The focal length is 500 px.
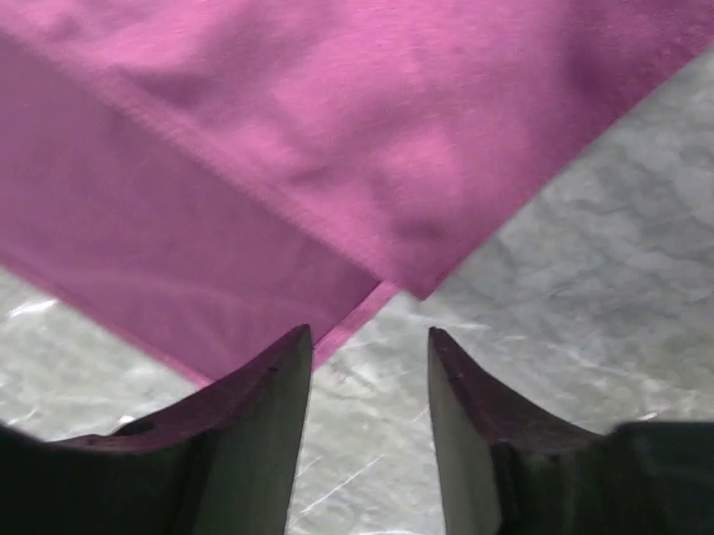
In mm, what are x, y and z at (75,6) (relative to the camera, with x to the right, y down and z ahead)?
(-85, -78, 155)

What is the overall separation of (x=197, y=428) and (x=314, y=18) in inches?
4.59

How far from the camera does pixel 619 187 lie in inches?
5.95

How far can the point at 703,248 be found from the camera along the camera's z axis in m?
0.156

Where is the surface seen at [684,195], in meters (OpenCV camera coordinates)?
(0.102, -0.022, 0.148)

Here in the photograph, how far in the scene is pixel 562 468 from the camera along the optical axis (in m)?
0.042

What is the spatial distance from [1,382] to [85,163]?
0.565 feet

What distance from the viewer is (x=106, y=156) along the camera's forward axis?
7.19 inches

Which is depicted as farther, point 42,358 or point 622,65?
point 42,358

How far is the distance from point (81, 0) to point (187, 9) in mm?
34

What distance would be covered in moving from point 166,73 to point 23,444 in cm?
14.6

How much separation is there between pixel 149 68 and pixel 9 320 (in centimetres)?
16.4

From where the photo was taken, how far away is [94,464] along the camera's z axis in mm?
45

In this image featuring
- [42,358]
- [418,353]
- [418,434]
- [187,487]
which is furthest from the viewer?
[42,358]

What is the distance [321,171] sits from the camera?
0.169 meters

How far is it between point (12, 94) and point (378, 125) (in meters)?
0.127

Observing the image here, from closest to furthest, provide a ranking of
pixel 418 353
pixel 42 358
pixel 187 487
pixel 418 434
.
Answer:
pixel 187 487
pixel 418 353
pixel 418 434
pixel 42 358

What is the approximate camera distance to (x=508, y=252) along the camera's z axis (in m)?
0.172

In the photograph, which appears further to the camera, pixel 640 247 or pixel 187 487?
pixel 640 247

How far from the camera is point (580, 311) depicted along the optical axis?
0.590ft

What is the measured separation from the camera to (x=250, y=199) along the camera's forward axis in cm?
18.1

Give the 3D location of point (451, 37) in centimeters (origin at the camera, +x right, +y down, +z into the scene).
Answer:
(2.6, -6.4, 13.8)

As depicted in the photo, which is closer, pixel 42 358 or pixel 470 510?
pixel 470 510
